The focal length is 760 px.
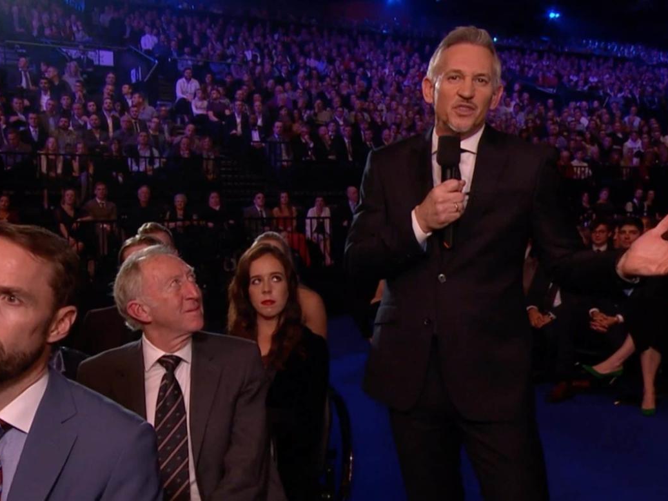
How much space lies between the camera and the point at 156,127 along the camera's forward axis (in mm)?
10328

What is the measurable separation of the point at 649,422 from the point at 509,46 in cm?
1693

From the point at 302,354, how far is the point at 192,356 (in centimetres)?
76

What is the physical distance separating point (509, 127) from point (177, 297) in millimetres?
14005

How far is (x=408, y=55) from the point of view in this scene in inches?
676

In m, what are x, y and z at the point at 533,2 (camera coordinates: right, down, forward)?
(6.12, -7.61, 23.21)

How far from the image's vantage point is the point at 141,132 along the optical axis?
1005 cm

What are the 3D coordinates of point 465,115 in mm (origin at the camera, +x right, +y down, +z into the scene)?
(288, -297, 1661)

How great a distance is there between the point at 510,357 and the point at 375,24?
18.5 m

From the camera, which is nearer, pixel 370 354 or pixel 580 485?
pixel 370 354

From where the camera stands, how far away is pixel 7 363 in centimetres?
129

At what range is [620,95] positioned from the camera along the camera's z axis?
1949 centimetres

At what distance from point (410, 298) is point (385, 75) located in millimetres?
14428

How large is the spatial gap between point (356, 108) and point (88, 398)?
12.5 metres

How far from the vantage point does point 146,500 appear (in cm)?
129

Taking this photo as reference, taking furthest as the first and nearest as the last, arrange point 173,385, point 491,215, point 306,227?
point 306,227 > point 173,385 > point 491,215

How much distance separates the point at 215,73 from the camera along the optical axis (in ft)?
42.8

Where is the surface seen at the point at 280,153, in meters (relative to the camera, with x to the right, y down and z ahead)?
(-0.82, -1.49, 11.61)

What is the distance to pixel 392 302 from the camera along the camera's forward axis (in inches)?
69.4

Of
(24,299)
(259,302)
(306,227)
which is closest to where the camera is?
(24,299)

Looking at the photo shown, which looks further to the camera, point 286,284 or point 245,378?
point 286,284

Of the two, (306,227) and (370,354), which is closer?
(370,354)

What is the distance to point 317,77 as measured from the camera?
14.0 m
